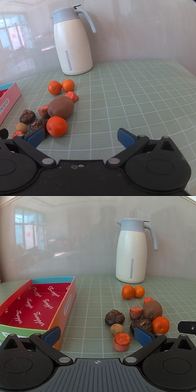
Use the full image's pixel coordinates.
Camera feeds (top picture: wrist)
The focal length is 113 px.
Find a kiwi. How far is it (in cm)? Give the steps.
Location: (60, 108)
Edges: (47, 105), (73, 108)
Apparent size = sqrt((73 - 47)^2 + (108 - 105)^2) = 26 px
True size ≈ 5.5 cm
Depth = focal length * true size / apparent size = 113 * 5.5 / 26 = 23.9 cm
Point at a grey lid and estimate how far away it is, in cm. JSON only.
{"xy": [65, 15], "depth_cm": 29.0}
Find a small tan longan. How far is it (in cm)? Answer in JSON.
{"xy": [21, 127], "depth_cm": 21.6}
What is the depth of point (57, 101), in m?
0.230
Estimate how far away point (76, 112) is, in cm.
25.4
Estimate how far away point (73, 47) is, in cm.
35.0
